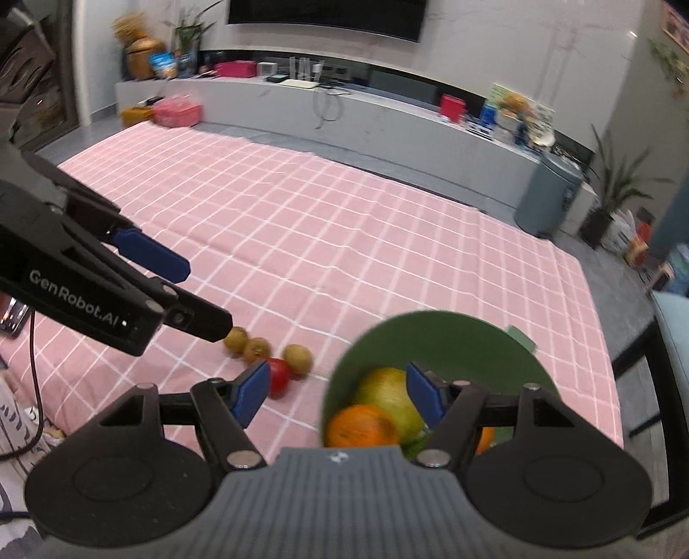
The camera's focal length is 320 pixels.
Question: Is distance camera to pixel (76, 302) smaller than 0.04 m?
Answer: No.

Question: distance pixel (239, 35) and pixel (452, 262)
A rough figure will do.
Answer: Measured in 3D, the distance from pixel (239, 35) to pixel (452, 262) is 2.1 m.

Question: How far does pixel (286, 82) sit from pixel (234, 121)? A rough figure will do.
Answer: The distance of pixel (234, 121) from pixel (286, 82) is about 0.4 m.

